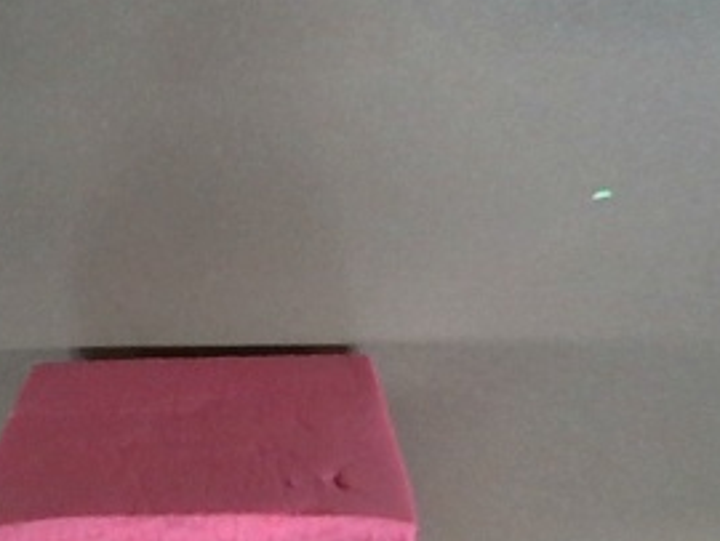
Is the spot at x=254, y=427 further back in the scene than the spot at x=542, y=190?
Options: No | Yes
No
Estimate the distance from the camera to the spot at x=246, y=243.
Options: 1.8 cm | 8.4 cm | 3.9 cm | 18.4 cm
18.4 cm
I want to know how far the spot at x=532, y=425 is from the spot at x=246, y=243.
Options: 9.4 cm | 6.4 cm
6.4 cm
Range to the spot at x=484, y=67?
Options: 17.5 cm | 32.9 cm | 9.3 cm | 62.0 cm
17.5 cm
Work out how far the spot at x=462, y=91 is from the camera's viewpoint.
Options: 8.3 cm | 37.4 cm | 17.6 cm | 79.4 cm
17.6 cm
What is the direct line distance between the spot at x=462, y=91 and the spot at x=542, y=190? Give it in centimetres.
2.3 cm
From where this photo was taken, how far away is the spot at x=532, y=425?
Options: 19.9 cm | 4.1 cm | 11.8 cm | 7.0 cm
19.9 cm
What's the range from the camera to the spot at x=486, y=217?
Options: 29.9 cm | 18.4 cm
18.4 cm
